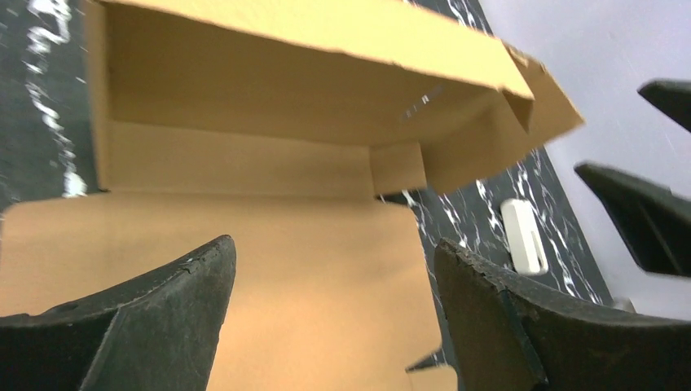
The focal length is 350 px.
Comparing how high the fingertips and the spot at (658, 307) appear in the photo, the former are higher.
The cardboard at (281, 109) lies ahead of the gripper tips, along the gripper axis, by 5.6in.
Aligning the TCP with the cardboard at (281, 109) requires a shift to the left.
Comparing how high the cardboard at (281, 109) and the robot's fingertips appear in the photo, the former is higher.
